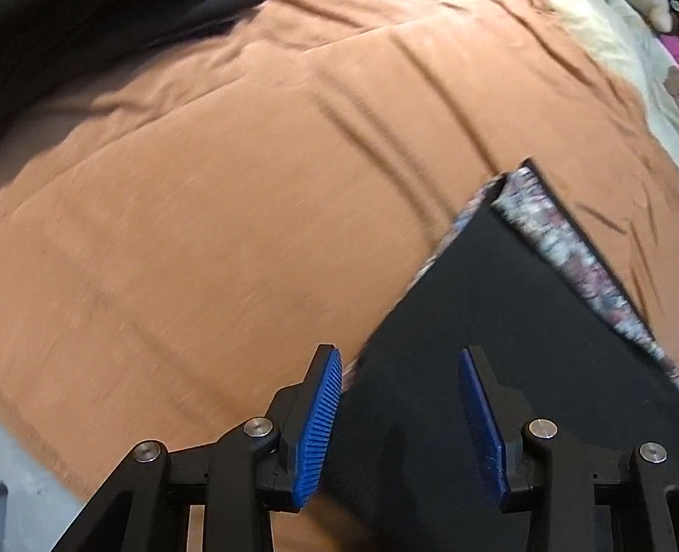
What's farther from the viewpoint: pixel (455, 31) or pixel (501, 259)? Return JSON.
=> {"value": "pixel (455, 31)"}
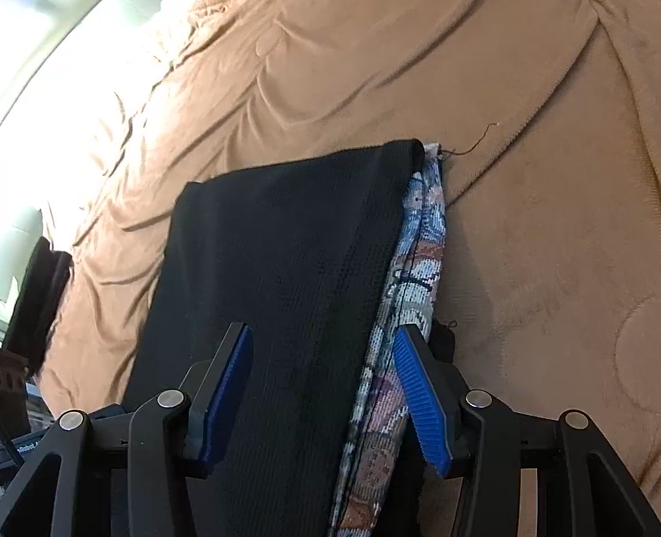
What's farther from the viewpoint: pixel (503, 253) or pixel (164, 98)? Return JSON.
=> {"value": "pixel (164, 98)"}
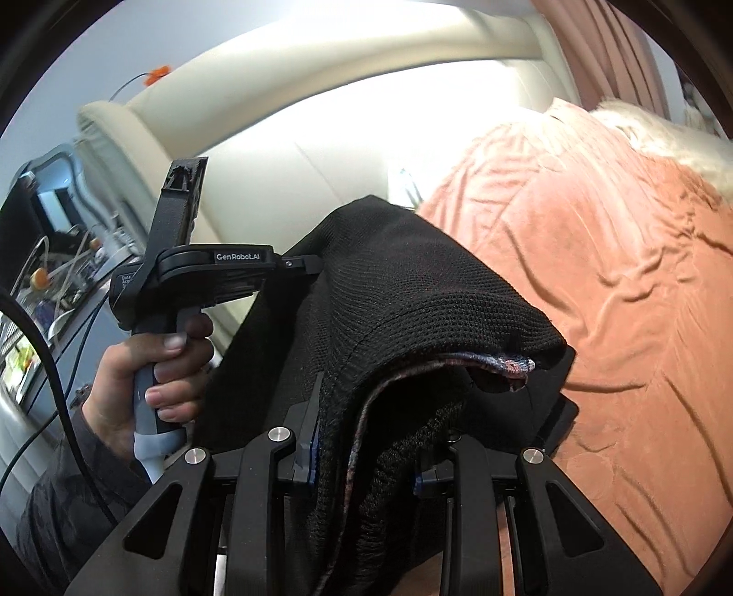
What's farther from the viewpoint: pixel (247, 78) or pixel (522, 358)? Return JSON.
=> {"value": "pixel (247, 78)"}
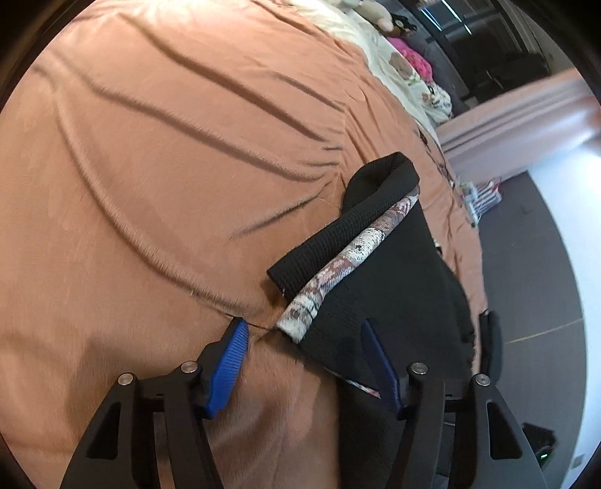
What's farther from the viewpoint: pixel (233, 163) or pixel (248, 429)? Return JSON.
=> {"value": "pixel (233, 163)"}
